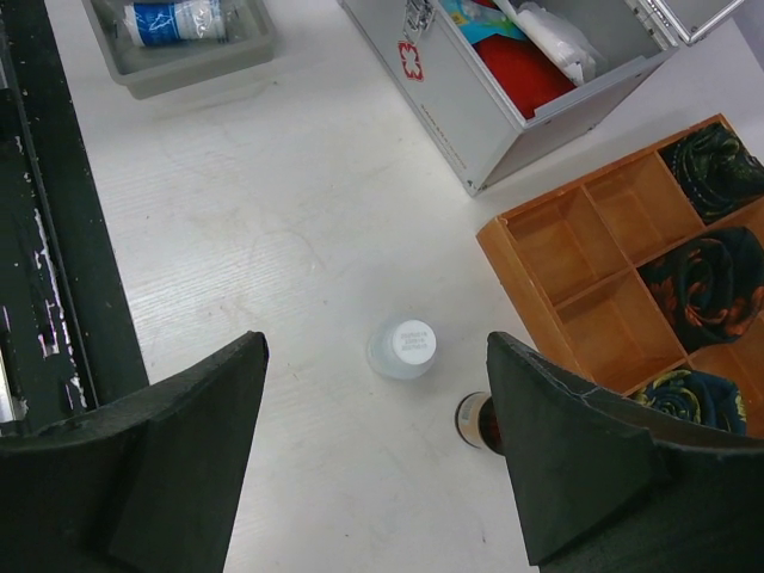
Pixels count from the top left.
Operator: What left-right shift would put the TCP in line with the grey tray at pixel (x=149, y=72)? In mm, please.
Robot: Left: 191 mm.
Operator: Am I to the right of the small white bottle at pixel (x=401, y=349), meaning I should slide left? Return a boolean.
Robot: False
Operator: Along the tool's pointing axis, how far past the tip is the small white bottle at pixel (x=401, y=349)? In mm, please.
Robot: Approx. 74 mm.
Operator: gripper pushed 460 mm where it points... still short of the grey tray? Return a boolean.
Robot: False
